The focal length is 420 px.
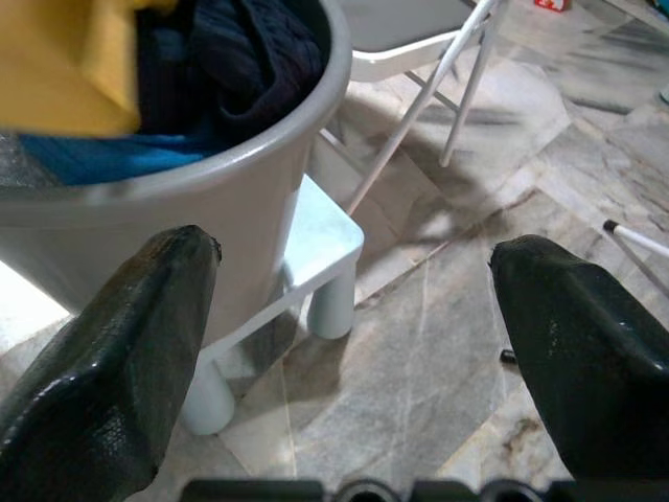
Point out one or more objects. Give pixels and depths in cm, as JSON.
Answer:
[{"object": "blue garment", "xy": [94, 157], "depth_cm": 20.3}, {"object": "small pale stool", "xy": [313, 261], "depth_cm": 55.4}]

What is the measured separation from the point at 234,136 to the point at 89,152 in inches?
2.90

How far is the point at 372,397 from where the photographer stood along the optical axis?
76.5cm

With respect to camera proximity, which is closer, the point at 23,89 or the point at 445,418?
the point at 23,89

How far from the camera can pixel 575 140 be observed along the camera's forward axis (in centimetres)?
125.9

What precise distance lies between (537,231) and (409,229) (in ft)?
1.089

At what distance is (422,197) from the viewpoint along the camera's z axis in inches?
40.92

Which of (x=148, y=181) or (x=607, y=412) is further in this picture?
(x=148, y=181)

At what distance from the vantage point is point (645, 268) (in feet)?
3.365

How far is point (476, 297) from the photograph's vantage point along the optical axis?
0.911 metres

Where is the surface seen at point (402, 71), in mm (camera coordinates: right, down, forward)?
(106, -270, 652)

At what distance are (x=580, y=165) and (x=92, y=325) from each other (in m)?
1.377

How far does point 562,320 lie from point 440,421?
0.764 m

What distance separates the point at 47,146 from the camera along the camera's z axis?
0.197 metres

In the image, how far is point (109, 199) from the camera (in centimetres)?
18.9

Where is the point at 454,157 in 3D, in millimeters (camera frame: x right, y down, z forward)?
(320, -240, 1134)

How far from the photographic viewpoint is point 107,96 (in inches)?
7.15

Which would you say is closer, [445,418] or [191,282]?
[191,282]
